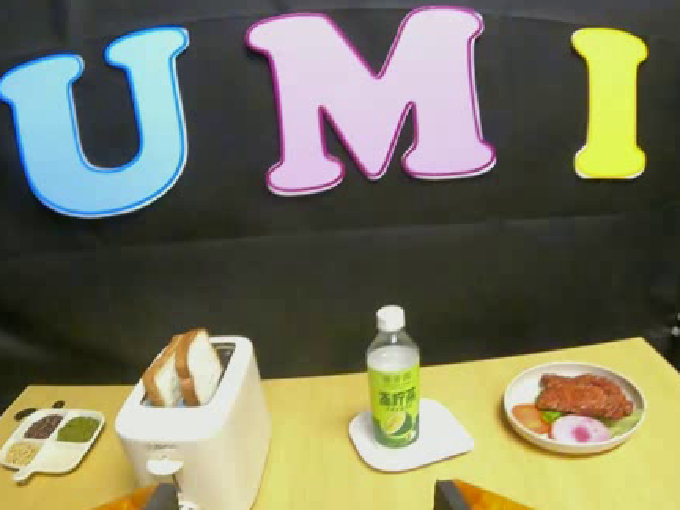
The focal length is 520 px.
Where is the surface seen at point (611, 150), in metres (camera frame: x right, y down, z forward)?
(0.479, -0.220, 0.809)

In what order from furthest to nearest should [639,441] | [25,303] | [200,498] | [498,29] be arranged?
[25,303]
[498,29]
[639,441]
[200,498]

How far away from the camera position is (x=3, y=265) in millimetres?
800

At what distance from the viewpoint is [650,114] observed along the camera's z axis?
0.791m

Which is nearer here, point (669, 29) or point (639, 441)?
point (639, 441)

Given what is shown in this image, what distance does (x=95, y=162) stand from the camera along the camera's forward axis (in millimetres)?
754

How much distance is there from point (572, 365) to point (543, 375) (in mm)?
49

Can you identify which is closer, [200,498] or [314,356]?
[200,498]

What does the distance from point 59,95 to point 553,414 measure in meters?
0.915

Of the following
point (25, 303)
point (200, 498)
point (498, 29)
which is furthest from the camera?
point (25, 303)

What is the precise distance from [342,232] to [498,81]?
14.97 inches

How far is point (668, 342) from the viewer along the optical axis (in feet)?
3.120

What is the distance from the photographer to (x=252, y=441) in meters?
0.582

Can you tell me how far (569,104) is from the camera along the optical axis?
0.778 m

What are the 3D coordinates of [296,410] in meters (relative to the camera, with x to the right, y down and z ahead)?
(-0.065, 0.273, 0.758)

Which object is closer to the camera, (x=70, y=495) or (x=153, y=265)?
(x=70, y=495)

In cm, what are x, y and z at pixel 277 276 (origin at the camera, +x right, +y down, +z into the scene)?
(-10.1, 3.9, 83.8)

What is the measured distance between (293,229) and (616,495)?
0.632 meters

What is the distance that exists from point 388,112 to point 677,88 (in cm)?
57.8

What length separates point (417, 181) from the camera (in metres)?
0.803

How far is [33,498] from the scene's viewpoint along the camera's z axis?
0.553 meters

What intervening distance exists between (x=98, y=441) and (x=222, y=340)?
310 mm

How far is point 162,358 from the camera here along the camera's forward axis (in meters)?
0.588
